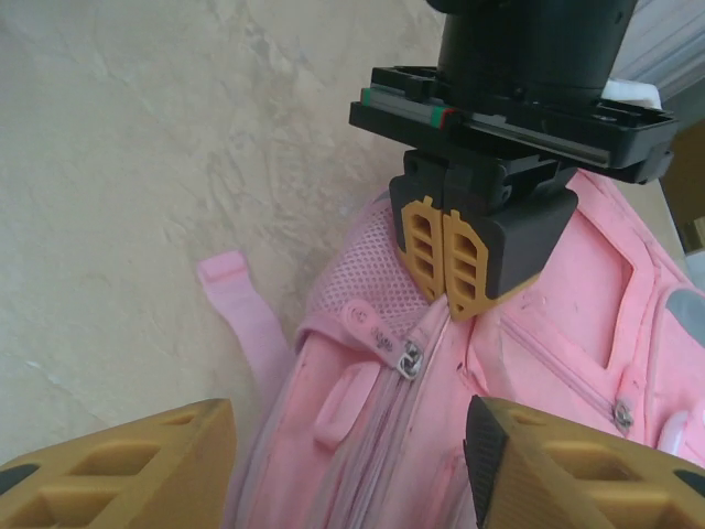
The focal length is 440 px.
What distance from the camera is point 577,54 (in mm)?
123

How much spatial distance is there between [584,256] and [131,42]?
0.292 m

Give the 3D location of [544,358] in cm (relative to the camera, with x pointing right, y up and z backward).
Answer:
(9.5, -4.7, -21.0)

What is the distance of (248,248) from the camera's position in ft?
0.781

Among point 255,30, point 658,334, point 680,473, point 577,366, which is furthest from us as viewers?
point 255,30

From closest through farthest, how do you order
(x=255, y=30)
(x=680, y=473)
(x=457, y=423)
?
(x=680, y=473), (x=457, y=423), (x=255, y=30)

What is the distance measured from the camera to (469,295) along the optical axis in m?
0.174

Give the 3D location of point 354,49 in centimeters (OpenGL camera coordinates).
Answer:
(0.3, 17.5, -35.5)

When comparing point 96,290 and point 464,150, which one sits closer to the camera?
point 464,150

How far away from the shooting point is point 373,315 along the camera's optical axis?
0.582 feet

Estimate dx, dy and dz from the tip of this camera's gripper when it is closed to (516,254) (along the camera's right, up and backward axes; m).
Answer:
(0.057, 0.037, -0.057)

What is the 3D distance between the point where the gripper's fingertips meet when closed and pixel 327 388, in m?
0.090

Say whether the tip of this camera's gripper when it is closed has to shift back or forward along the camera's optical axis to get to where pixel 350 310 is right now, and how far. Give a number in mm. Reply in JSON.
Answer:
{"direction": "forward", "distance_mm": 83}

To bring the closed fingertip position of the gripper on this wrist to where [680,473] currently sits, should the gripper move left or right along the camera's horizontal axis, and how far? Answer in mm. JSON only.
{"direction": "right", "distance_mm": 47}

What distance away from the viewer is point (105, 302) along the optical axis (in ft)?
0.629

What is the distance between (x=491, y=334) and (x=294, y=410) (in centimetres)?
9.4

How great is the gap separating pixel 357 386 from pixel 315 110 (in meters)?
0.205

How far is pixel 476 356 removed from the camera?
19.7 centimetres

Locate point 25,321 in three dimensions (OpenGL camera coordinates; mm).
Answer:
(-131, -24, -174)

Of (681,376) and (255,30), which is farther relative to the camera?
(255,30)

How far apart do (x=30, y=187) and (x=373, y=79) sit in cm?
16.0

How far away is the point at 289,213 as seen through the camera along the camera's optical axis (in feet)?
0.854

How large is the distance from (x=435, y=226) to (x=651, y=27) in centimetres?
62.1

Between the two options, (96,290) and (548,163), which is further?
(96,290)

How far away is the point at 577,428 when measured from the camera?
0.076 metres

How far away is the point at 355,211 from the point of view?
28.9 cm

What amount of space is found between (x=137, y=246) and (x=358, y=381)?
0.407 feet
